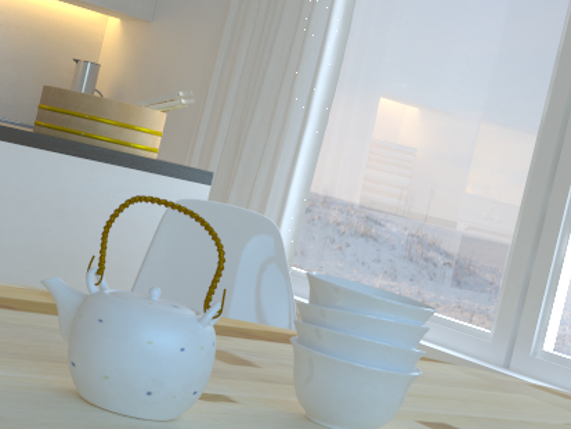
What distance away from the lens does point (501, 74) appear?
429cm

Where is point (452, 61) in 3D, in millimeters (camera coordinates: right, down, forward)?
(590, -546, 4451)

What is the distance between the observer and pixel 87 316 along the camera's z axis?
1182mm

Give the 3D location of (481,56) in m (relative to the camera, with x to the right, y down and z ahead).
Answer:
(0.68, -0.55, 4.36)

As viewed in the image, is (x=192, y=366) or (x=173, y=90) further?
(x=173, y=90)

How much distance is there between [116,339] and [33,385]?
4.7 inches

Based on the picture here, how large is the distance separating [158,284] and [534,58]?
82.7 inches

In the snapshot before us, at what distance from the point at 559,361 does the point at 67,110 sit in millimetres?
1718

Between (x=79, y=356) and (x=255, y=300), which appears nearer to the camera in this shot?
(x=79, y=356)

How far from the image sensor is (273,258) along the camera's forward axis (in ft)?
8.66

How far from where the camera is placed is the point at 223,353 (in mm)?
1719

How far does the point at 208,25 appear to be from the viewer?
538 centimetres

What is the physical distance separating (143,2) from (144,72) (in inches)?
12.9

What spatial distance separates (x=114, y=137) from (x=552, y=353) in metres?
1.55

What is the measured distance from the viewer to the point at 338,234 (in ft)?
15.5

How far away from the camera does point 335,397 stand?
4.44 ft

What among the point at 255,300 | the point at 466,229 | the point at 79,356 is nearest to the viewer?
the point at 79,356

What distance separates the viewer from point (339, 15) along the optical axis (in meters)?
4.71

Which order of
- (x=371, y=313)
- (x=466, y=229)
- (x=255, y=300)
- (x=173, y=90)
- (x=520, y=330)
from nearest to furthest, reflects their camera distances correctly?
1. (x=371, y=313)
2. (x=255, y=300)
3. (x=520, y=330)
4. (x=466, y=229)
5. (x=173, y=90)

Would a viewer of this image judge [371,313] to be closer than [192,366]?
No

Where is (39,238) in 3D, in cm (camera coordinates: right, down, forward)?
(-65, 7, 320)

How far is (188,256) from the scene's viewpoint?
8.44 ft

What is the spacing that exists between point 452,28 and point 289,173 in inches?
31.9
